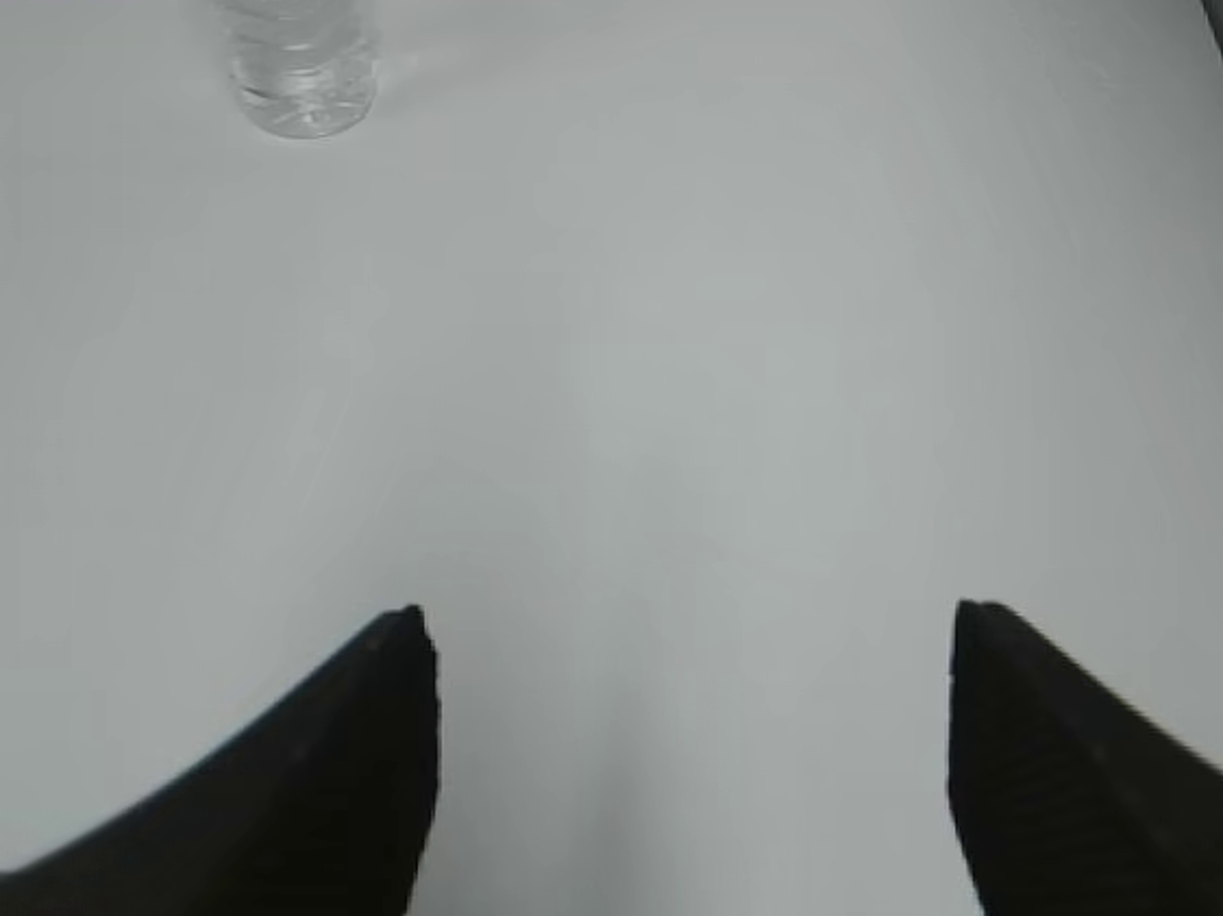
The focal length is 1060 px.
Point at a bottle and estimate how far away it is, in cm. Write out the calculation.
Pixel: (301, 44)
Edge pixels: (231, 56), (375, 56)
Apparent size = 375 - 231 = 144 px
Actual size ≈ 6.2 cm
Depth = focal length × actual size / apparent size = 1060 × 6.2 / 144 = 45.6 cm
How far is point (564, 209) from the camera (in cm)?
48.2
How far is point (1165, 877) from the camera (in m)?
0.071
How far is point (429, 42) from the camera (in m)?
0.541
